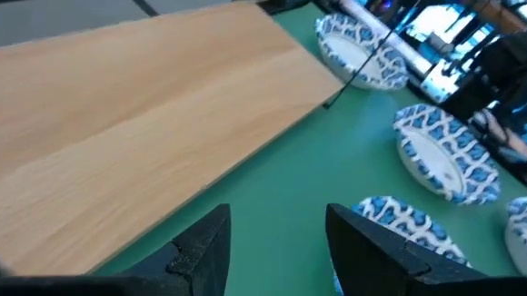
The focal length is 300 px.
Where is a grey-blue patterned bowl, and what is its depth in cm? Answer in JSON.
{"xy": [446, 160], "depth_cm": 47.3}
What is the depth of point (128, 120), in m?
0.259
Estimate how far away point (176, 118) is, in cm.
28.2
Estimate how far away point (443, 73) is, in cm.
62.4
